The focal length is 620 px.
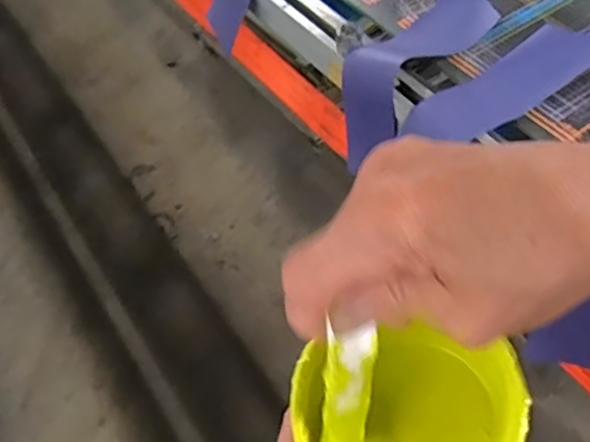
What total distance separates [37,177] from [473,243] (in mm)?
1644

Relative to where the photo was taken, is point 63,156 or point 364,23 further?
point 63,156

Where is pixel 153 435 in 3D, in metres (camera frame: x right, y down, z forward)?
(-0.277, 0.420, 1.252)

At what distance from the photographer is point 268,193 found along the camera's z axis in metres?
1.531

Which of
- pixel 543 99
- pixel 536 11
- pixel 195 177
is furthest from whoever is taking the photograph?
pixel 195 177

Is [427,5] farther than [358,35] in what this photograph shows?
Yes

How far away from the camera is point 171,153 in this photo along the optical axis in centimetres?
166.1

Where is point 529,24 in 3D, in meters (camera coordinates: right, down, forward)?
(0.334, -0.281, 0.859)

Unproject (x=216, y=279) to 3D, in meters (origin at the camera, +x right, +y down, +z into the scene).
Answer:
(-0.181, 0.135, 1.460)

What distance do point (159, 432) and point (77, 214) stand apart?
60.1 centimetres

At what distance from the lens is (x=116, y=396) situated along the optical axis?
4.226 feet

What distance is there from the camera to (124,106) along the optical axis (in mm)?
1743

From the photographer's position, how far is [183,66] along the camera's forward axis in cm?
182.3

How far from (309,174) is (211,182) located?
0.284 m

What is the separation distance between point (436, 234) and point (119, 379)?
1.230 m

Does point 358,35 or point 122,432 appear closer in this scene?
point 358,35

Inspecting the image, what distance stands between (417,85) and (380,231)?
0.628 m

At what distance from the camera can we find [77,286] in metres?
1.438

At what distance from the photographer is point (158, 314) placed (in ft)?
4.403

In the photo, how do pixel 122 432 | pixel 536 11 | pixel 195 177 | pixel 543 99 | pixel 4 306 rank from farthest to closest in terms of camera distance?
pixel 195 177
pixel 4 306
pixel 122 432
pixel 536 11
pixel 543 99

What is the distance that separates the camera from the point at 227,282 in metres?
1.456

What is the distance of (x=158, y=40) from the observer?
5.999 ft

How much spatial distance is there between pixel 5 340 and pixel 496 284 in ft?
4.485
